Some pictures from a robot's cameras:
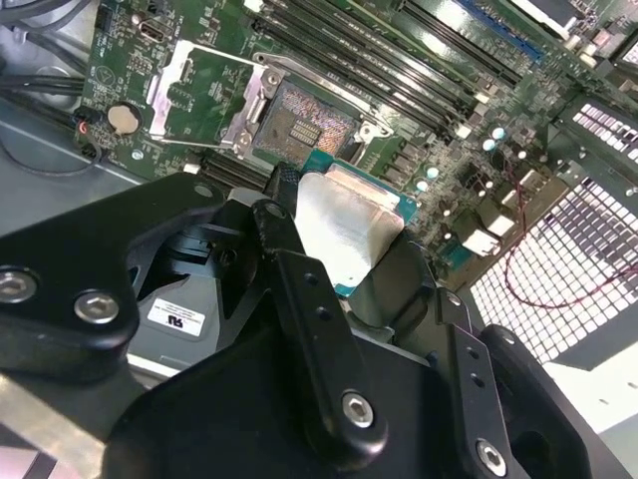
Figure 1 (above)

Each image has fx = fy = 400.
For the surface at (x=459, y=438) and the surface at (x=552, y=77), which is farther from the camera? the surface at (x=552, y=77)
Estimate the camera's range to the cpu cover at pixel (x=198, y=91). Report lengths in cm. 26.0cm
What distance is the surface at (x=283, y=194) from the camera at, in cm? 13.0cm
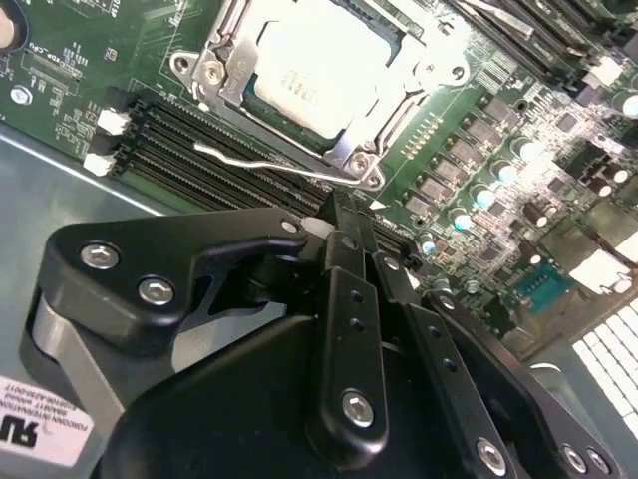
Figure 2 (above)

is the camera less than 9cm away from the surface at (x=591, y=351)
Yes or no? no
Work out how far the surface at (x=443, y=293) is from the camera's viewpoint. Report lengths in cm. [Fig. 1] 11.9cm
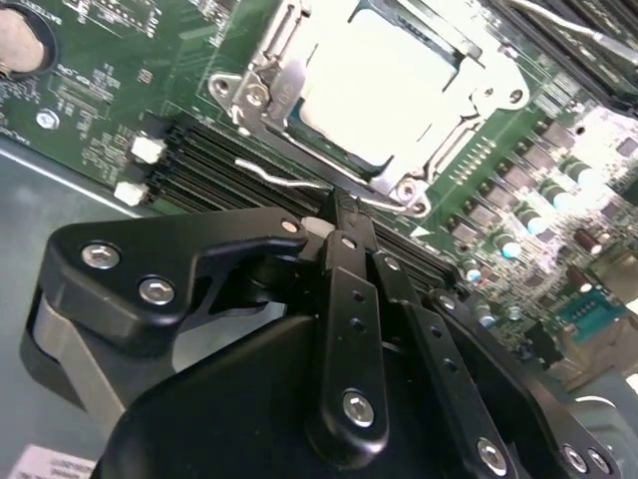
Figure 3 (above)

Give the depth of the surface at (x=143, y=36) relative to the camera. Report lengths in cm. 13.6cm
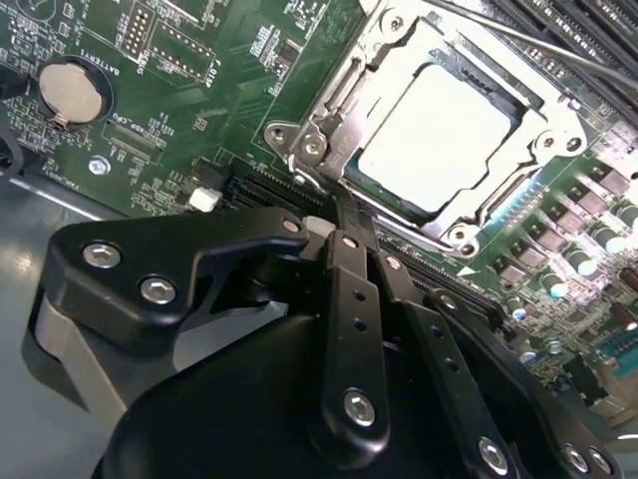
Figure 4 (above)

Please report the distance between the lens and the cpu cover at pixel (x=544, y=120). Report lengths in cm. 13.4cm
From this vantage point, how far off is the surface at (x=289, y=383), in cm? 7.0cm
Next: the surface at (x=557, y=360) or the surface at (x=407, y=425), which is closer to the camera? the surface at (x=407, y=425)
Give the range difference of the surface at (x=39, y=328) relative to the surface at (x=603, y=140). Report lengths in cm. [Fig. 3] -8.3cm
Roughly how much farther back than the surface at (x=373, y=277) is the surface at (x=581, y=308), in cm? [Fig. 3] 8.0cm
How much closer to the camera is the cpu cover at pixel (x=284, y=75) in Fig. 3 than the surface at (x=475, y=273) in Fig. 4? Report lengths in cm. 4.1cm
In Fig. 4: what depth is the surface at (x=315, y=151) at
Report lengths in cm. 14.1cm
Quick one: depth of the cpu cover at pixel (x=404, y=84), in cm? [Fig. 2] 15.6cm
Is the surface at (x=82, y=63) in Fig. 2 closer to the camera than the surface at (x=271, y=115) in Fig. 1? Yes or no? yes
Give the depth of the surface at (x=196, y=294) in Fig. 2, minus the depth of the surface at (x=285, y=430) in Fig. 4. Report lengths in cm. 3.1cm
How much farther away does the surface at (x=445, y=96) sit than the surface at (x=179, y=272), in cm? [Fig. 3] 6.4cm
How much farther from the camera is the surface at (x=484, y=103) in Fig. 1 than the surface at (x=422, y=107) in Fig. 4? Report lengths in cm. 12.3cm
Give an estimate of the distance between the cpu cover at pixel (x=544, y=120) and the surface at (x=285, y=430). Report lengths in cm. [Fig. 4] 13.1cm
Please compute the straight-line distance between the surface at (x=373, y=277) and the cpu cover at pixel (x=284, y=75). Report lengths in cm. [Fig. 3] 7.6cm
